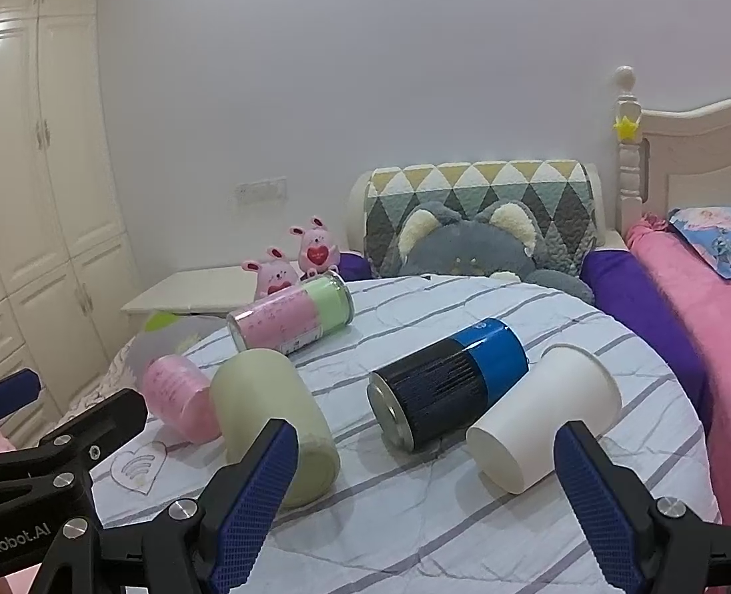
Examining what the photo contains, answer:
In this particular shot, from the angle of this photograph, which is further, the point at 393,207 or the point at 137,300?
the point at 137,300

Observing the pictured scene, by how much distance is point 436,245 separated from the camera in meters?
1.02

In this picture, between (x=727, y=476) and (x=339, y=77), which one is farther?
(x=339, y=77)

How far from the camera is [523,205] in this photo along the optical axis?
1.01 m

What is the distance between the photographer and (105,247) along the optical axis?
1.78 m

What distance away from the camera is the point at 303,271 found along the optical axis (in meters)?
1.11

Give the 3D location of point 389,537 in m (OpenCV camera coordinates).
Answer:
(0.010, 0.143, 0.217)

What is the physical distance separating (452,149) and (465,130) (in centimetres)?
7.5

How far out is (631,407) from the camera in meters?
0.26

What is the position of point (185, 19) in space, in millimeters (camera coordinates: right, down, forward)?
(-791, -1148, 1307)

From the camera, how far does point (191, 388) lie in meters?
0.32

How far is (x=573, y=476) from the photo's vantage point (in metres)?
0.09

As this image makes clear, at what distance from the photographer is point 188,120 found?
4.937 feet

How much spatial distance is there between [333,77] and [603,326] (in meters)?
1.22

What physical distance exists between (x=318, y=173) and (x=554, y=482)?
1356 mm

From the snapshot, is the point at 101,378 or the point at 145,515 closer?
the point at 145,515

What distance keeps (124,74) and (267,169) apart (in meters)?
1.00

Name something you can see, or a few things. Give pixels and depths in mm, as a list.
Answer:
- blue-black can (449, 382): 275 mm
